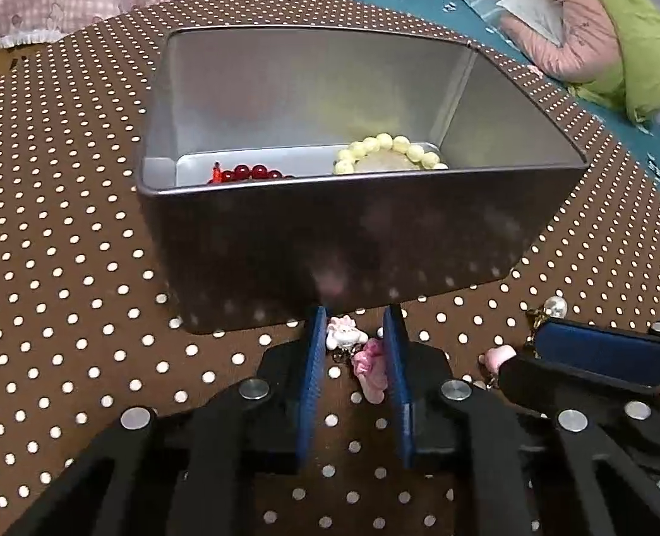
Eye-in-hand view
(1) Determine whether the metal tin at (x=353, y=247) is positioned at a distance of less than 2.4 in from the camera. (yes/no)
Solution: no
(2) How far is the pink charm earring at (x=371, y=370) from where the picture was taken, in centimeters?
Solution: 12.7 cm
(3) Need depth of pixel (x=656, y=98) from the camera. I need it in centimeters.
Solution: 88.2 cm
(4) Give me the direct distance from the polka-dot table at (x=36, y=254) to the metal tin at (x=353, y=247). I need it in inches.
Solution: 5.4 in
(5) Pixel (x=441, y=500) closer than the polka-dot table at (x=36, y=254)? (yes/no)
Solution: yes
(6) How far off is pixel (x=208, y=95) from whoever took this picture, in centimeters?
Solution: 15.1 cm
